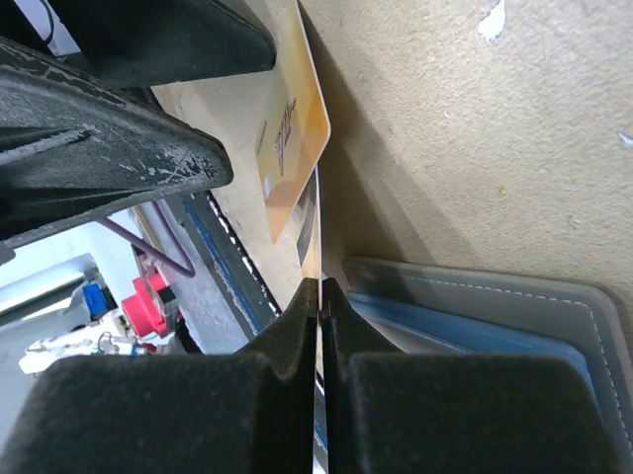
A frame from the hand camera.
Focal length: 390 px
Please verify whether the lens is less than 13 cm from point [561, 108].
yes
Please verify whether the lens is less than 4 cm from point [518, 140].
no
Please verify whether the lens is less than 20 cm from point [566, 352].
yes
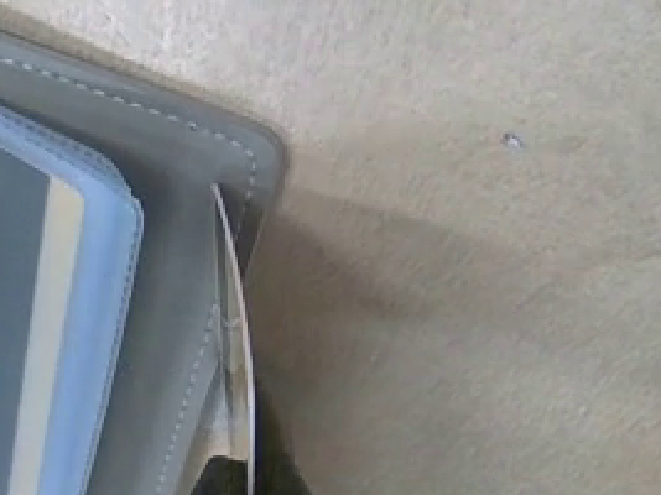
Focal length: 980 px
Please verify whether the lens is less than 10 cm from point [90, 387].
no
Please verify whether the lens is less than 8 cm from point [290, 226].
no
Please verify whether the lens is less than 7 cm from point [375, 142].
no
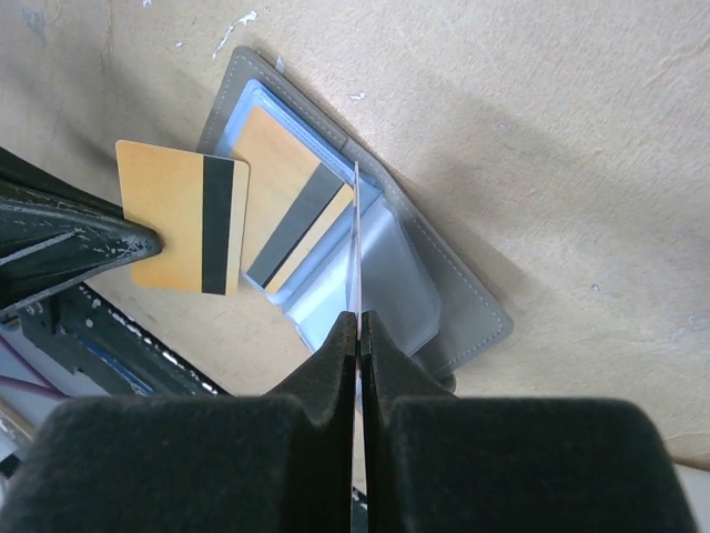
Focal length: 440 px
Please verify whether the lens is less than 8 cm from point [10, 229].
no
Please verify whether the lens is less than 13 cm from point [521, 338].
no
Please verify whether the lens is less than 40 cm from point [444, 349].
yes
